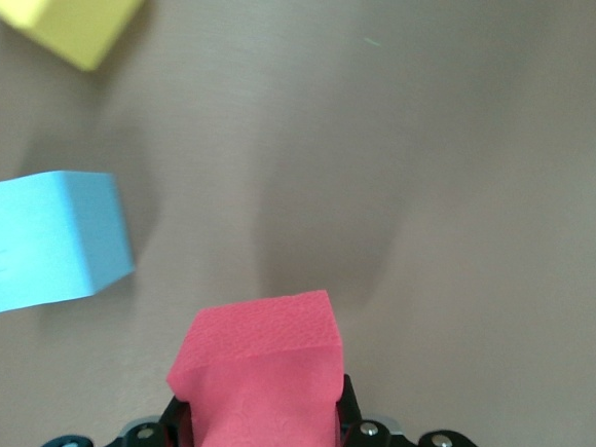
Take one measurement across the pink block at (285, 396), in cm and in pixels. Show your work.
Actual size ≈ 4.8 cm
Edge pixels: (192, 410), (341, 388)
Apparent size = √((341 − 192)² + (410 − 388)²) = 151 px
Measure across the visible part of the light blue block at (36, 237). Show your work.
Actual size ≈ 5.7 cm
Edge pixels: (24, 176), (49, 302)
Apparent size = √((49 − 24)² + (302 − 176)²) = 128 px
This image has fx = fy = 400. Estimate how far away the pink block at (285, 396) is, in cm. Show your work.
Distance from the camera = focal length × actual size / apparent size = 400 × 4.8 / 151 = 12.7 cm
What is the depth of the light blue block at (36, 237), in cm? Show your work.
Distance from the camera = focal length × actual size / apparent size = 400 × 5.7 / 128 = 17.8 cm
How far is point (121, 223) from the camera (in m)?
0.232
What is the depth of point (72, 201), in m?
0.181
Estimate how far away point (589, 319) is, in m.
0.259
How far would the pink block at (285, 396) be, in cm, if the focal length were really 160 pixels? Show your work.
Distance from the camera = focal length × actual size / apparent size = 160 × 4.8 / 151 = 5.1 cm
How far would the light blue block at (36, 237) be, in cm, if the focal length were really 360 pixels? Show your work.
Distance from the camera = focal length × actual size / apparent size = 360 × 5.7 / 128 = 16.0 cm
